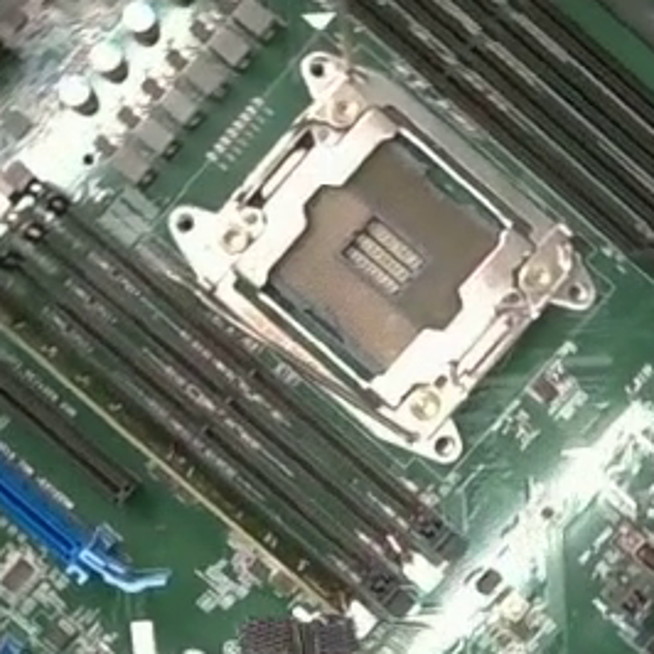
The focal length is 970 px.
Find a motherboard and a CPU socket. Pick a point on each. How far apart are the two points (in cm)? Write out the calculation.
Motherboard: at (266, 291), depth ≈ 26.7 cm
CPU socket: at (377, 254), depth ≈ 26.8 cm
Offset across the image ≈ 3.2 cm
Depth offset = 26.8 - 26.7 = 0.1 cm
Total distance = √(offset across the image² + depth offset²) = √(3.2² + 0.1²) = 3.2 cm
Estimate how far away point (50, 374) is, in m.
0.27
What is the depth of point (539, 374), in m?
0.27
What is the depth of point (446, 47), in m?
0.27
